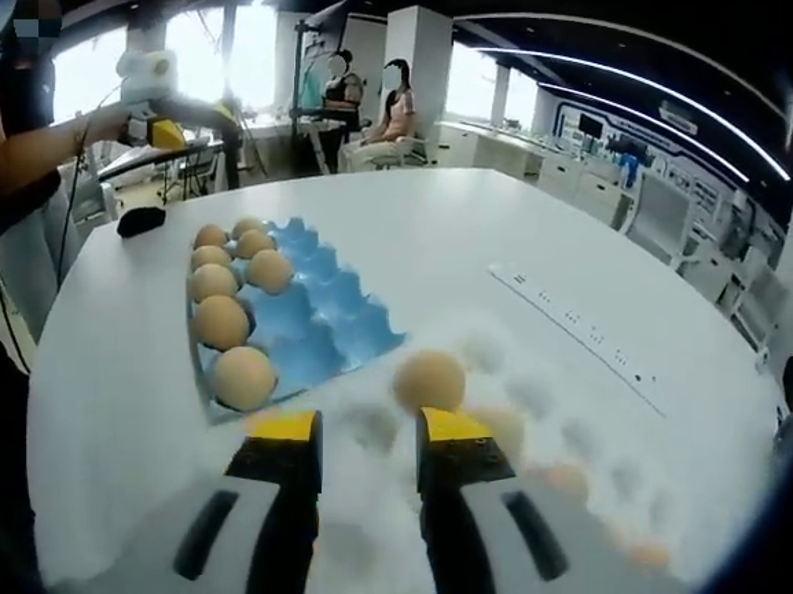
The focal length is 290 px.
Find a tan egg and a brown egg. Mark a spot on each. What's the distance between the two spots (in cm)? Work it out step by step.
Tan egg: at (220, 322), depth ≈ 17.3 cm
Brown egg: at (270, 270), depth ≈ 22.5 cm
Difference across the image ≈ 4.0 cm
Depth difference = 22.5 - 17.3 = 5.2 cm
Distance = √(difference across the image² + depth difference²) = √(4.0² + 5.2²) = 6.6 cm
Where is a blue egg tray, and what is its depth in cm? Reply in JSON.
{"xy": [320, 329], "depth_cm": 20.1}
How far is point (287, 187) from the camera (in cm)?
55.5
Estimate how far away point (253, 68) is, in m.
3.124
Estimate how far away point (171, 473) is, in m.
0.118
